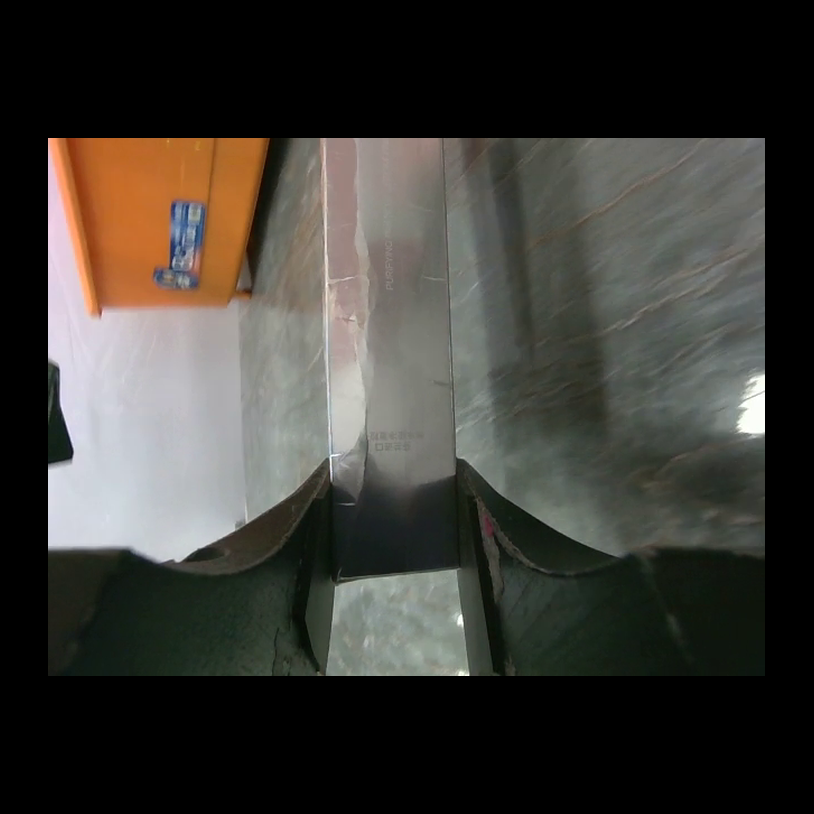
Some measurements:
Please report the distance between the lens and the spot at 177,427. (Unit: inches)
26.2 inches
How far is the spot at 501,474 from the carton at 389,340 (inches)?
3.2 inches
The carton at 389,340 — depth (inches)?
4.8 inches
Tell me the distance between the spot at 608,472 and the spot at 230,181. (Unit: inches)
15.4 inches
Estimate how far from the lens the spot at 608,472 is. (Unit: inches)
5.3 inches
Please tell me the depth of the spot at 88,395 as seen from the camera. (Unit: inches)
23.8 inches
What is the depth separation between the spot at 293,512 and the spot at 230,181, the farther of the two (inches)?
11.1 inches
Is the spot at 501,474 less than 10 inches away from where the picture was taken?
yep
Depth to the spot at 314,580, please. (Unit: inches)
3.5 inches
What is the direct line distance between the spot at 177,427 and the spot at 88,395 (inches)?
4.8 inches
